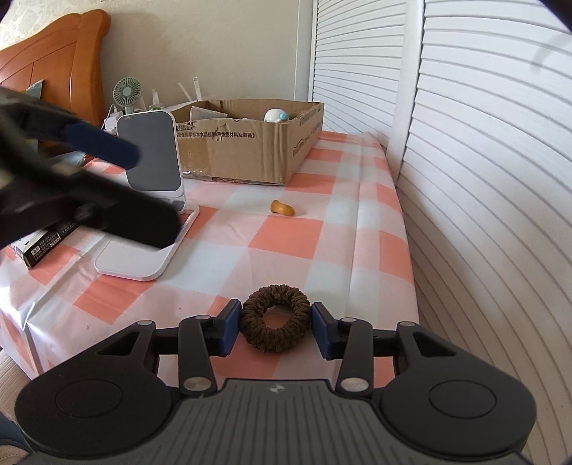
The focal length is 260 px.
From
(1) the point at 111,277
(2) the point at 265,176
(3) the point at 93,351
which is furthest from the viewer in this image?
(2) the point at 265,176

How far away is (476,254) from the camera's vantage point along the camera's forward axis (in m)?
0.250

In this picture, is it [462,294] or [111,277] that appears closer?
[111,277]

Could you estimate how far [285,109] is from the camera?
0.474 m

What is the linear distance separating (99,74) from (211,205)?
963mm

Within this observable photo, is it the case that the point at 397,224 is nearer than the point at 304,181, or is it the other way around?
the point at 397,224

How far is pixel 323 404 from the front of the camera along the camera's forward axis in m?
0.049

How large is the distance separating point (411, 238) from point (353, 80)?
1.539ft

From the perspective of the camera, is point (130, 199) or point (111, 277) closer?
point (130, 199)

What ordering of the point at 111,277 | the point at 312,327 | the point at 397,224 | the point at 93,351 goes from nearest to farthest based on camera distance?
the point at 93,351
the point at 312,327
the point at 111,277
the point at 397,224

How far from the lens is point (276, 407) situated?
0.158ft

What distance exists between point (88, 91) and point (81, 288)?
943 mm

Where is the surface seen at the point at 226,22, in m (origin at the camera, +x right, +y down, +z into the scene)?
(-0.202, -0.898, 0.780)

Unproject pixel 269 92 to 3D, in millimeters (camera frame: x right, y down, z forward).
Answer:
(-29, -651, 1004)

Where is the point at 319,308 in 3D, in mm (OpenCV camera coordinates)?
(21, 32, 129)

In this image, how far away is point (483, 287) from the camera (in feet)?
0.775

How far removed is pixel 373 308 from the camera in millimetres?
171

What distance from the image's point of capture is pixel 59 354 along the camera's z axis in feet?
0.414

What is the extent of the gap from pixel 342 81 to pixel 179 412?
2.747 feet

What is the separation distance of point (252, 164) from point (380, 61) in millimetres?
420

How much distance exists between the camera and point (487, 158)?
21.4 centimetres

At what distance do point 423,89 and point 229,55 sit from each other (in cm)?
89.4

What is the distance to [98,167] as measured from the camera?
15.78 inches
